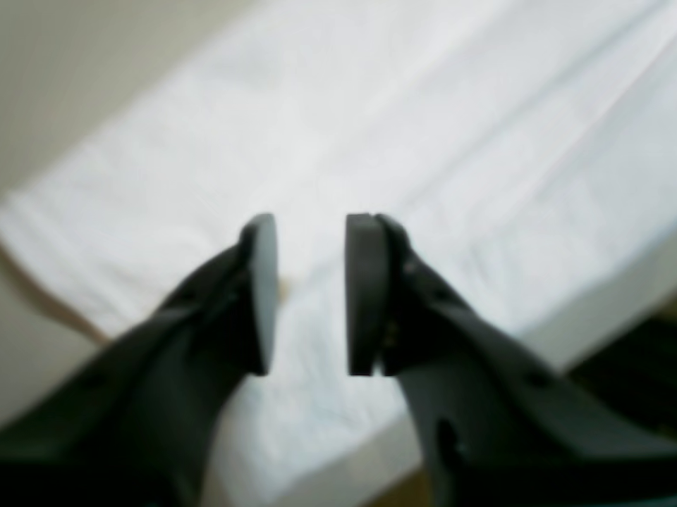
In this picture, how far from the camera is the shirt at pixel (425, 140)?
20.5 centimetres.
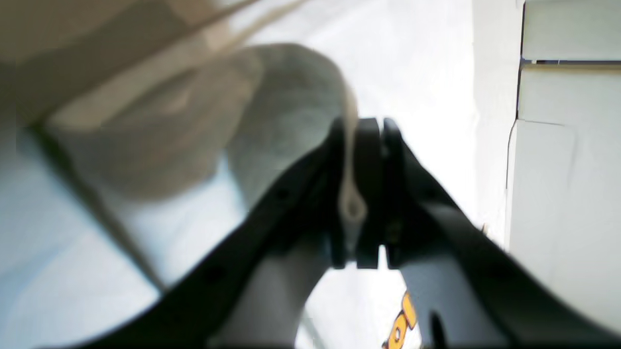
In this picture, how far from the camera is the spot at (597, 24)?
43.2 centimetres.
